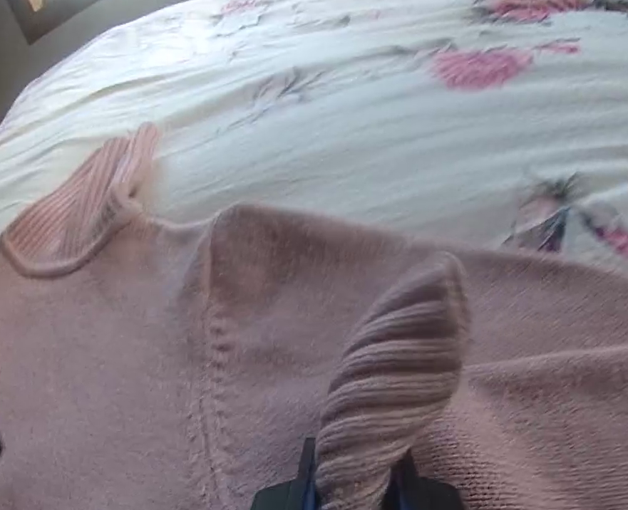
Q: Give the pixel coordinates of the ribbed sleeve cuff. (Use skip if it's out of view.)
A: (x=390, y=379)
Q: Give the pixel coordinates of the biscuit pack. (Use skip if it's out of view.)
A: skip
